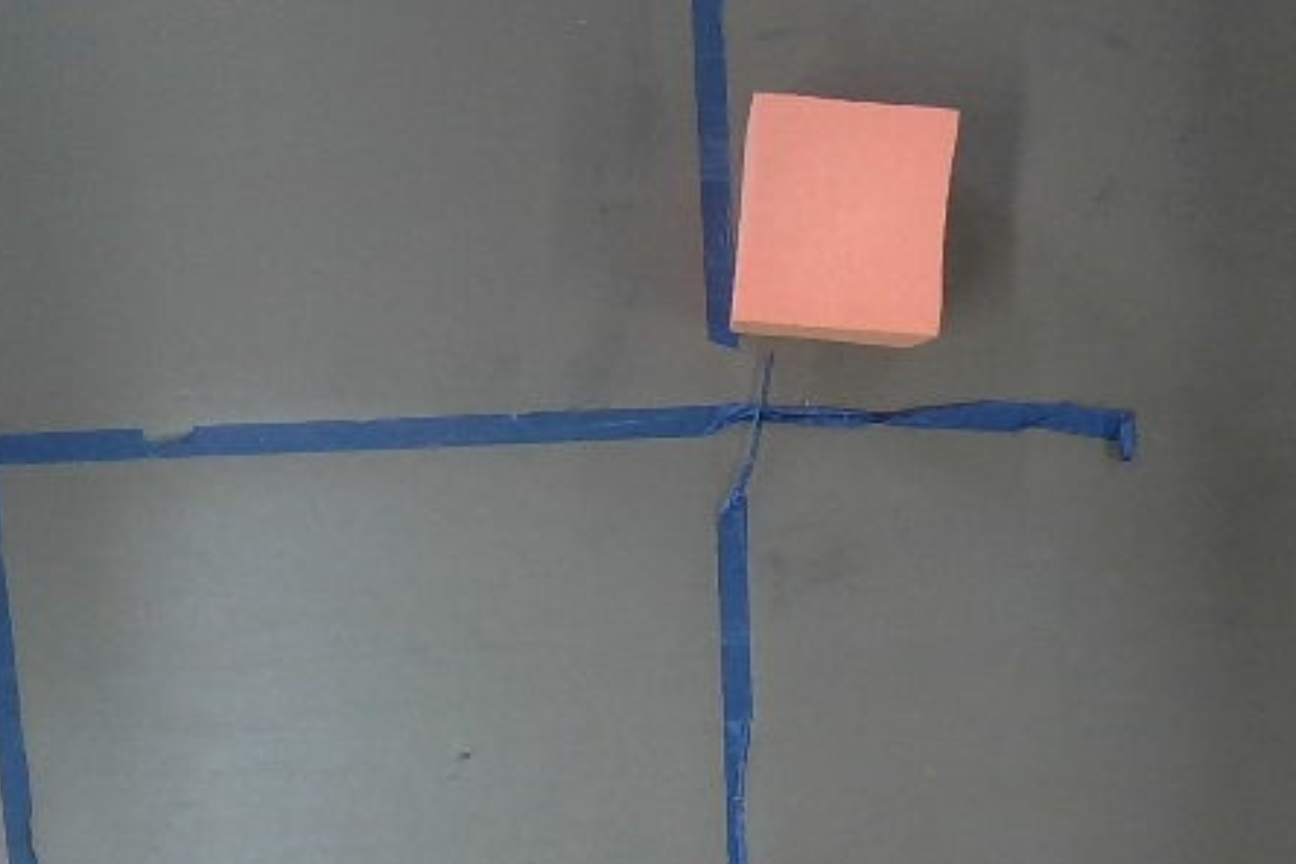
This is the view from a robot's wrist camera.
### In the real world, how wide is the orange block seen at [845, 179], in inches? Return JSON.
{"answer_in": 2.2}

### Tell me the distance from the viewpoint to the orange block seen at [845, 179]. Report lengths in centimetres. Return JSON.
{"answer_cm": 37.8}

